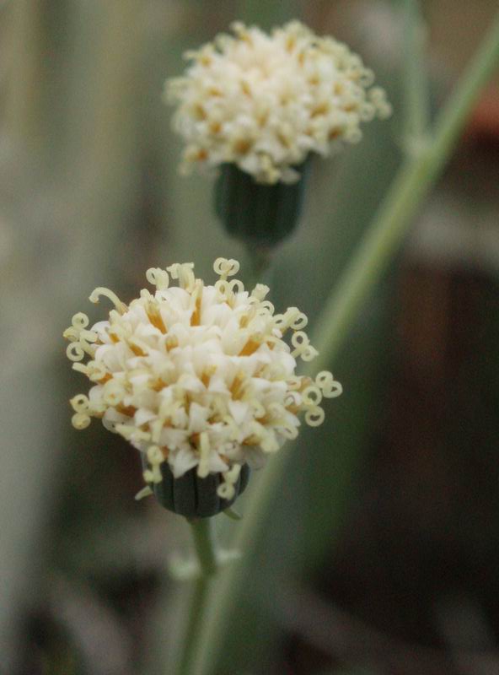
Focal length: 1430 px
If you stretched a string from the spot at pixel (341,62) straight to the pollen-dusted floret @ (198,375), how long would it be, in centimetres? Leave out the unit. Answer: 3.8
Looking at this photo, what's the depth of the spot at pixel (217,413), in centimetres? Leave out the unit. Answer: 7.7
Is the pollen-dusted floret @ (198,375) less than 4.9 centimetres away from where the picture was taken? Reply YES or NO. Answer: NO.
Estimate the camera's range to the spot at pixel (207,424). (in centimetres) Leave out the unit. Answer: 7.6
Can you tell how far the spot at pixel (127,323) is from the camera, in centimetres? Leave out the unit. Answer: 7.9
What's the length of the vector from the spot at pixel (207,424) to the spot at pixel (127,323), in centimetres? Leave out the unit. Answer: 0.8
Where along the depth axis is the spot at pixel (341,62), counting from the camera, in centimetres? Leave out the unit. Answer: 10.6
